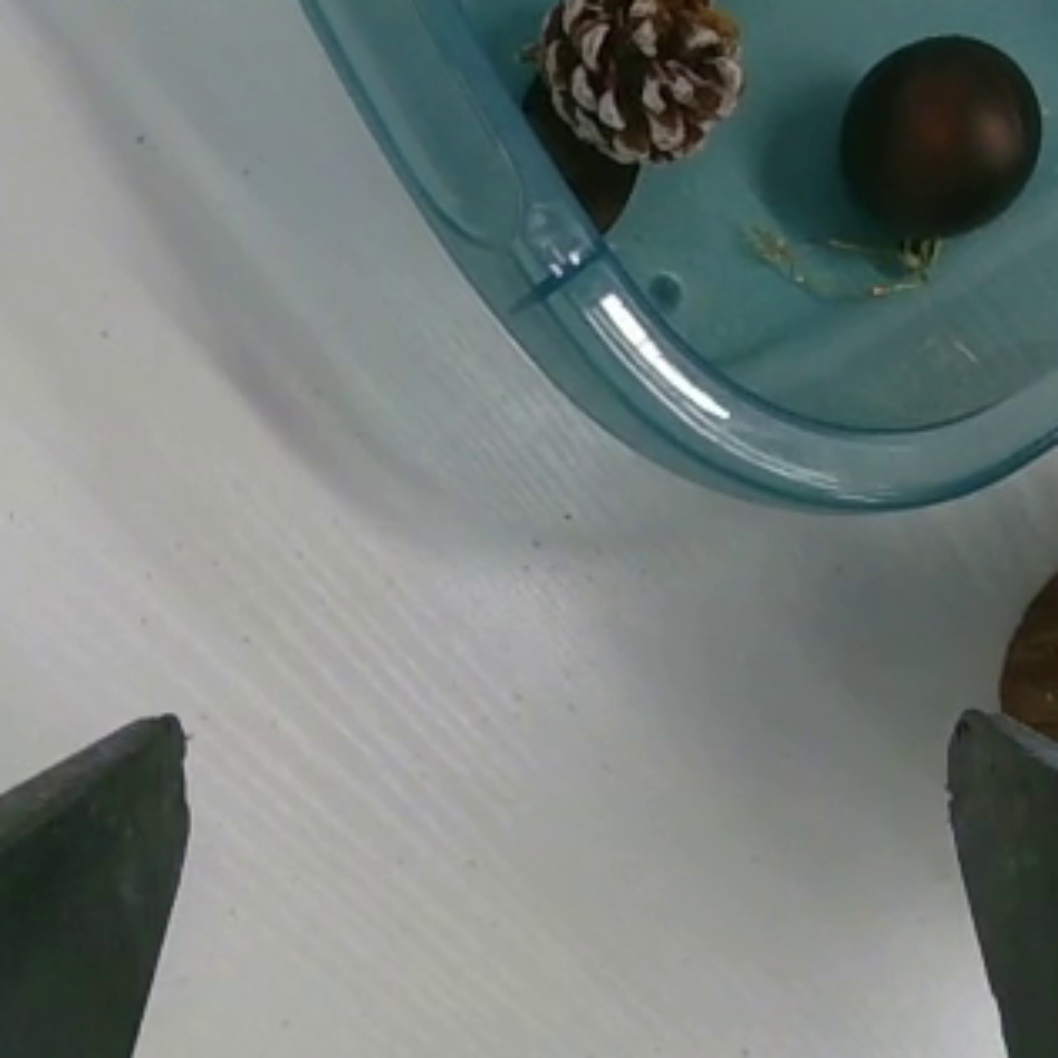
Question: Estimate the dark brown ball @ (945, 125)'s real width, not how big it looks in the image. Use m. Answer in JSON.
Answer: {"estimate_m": 0.046}

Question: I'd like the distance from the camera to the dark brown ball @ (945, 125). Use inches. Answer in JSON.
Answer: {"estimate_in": 11.8}

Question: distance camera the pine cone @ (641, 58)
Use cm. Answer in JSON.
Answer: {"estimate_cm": 27.9}

